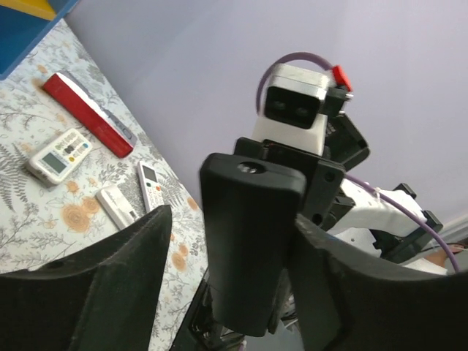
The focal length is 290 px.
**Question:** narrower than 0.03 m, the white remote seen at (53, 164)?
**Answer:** no

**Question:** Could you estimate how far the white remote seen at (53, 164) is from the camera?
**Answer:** 0.398 m

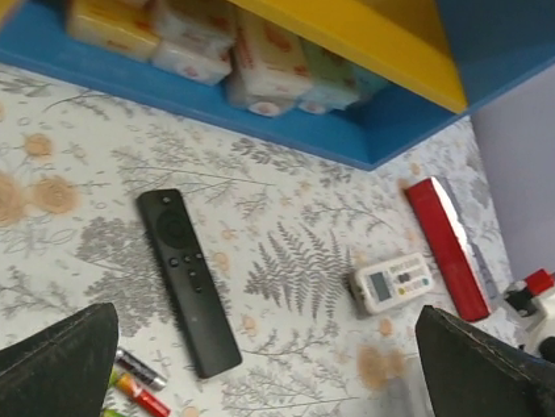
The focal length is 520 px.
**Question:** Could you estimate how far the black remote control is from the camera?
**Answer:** 0.392 m

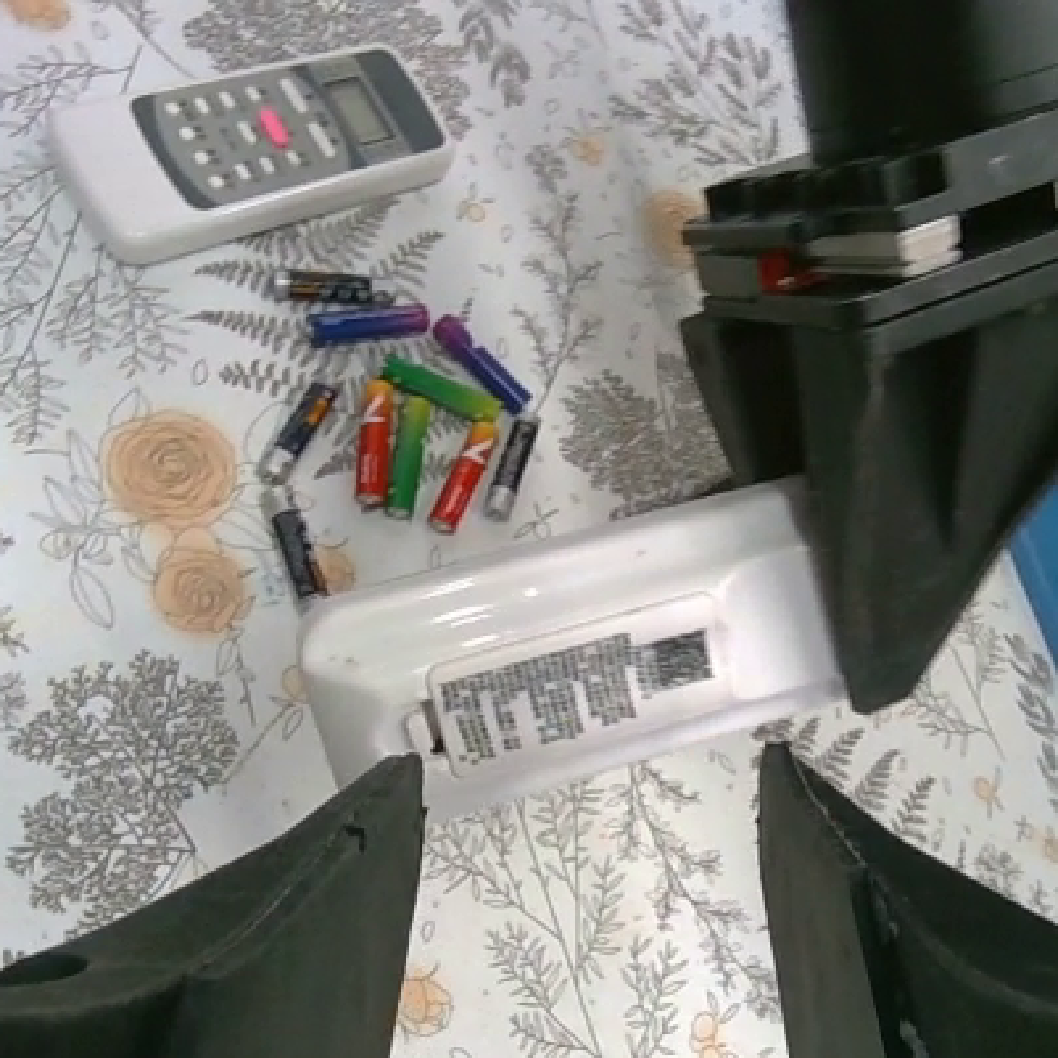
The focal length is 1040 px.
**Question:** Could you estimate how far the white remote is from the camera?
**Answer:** 0.338 m

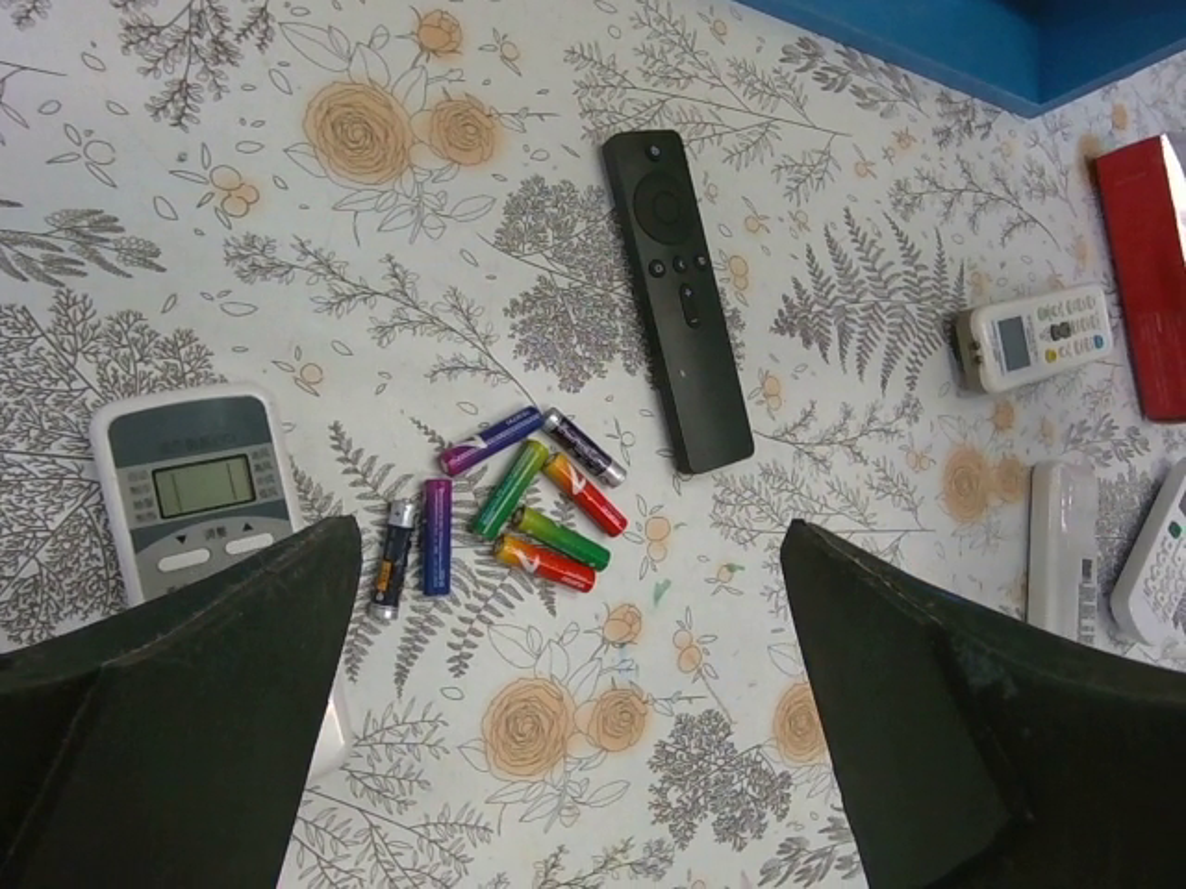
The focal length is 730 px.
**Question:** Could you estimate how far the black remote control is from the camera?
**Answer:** 0.312 m

